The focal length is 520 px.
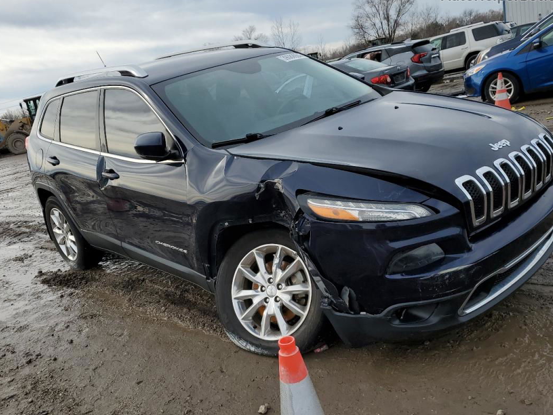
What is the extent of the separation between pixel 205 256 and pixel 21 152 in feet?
85.3

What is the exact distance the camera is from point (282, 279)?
2867mm

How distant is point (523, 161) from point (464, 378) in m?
1.16

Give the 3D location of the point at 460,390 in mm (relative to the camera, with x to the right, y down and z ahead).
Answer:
(882, 879, 2498)

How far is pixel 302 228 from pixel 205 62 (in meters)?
1.94

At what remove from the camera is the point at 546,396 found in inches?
92.4

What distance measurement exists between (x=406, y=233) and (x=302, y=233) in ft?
1.63

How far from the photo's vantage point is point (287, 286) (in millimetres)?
2877

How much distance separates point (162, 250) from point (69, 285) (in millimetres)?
1935

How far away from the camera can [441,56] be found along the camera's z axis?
19579 millimetres

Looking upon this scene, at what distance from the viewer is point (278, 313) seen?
9.65 ft

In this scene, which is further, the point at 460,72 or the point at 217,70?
the point at 460,72

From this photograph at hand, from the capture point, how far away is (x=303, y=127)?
322 centimetres

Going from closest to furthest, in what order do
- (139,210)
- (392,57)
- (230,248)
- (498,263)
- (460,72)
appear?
(498,263) < (230,248) < (139,210) < (392,57) < (460,72)

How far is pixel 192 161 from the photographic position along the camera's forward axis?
312cm

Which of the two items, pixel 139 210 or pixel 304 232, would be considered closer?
pixel 304 232

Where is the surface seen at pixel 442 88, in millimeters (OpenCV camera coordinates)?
(5204, -3749, 16301)

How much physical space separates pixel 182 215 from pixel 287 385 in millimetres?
1604

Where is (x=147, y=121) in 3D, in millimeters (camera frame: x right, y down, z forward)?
(-865, -579, 3480)

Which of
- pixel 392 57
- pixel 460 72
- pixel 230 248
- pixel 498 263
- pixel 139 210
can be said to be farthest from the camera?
pixel 460 72

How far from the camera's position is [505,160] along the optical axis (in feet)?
8.65

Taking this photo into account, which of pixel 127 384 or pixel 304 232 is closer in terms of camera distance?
pixel 304 232

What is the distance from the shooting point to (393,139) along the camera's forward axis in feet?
9.02
